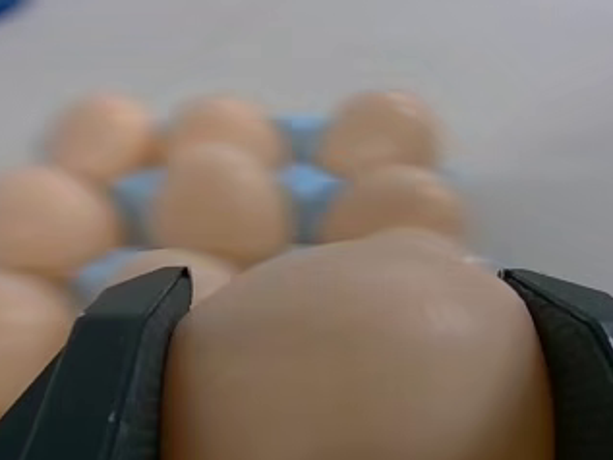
1. the pale orange egg near (105,138) how wide
I need it in centimeters.
3.9
2. The pale orange egg near (105,138) — depth? I need it in centimeters.
26.7
